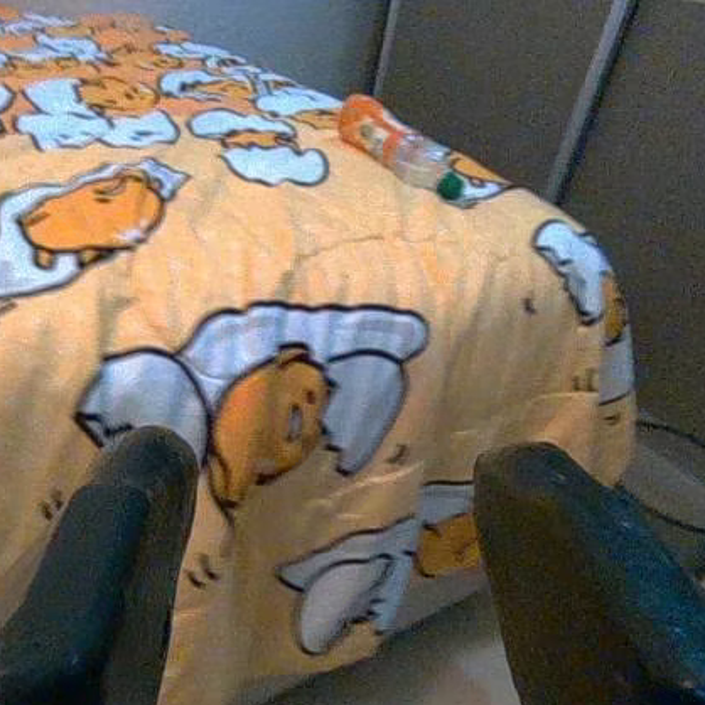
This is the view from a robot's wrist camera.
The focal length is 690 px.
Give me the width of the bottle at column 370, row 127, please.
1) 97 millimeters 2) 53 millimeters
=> 2) 53 millimeters
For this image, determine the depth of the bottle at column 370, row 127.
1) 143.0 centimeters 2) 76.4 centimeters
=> 2) 76.4 centimeters
